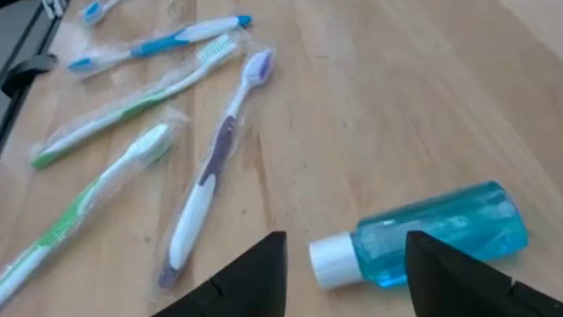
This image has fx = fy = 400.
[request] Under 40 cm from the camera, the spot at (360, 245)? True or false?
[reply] true
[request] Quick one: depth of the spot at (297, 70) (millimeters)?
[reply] 295 mm
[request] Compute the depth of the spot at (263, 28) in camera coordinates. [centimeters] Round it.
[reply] 35 cm
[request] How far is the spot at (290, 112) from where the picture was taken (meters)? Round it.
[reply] 0.27 m
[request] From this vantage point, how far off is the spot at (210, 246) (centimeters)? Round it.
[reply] 22 cm
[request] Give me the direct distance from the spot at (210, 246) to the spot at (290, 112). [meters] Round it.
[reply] 0.10 m
